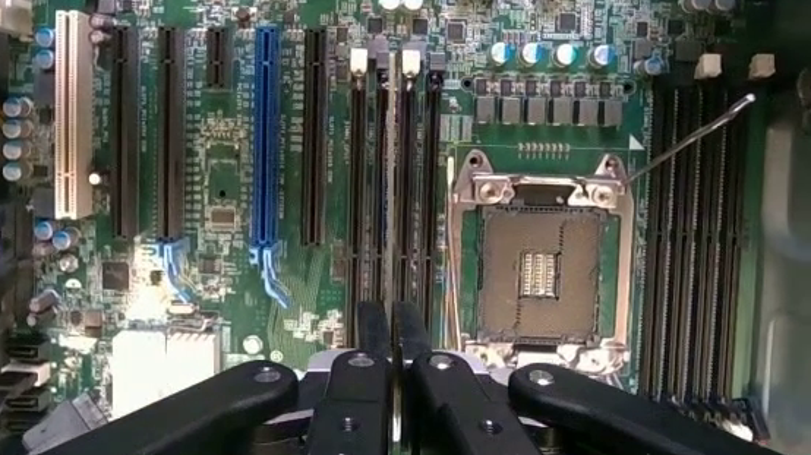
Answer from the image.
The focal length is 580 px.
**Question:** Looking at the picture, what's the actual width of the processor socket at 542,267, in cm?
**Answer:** roughly 5 cm

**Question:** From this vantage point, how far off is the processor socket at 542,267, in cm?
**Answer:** roughly 24 cm

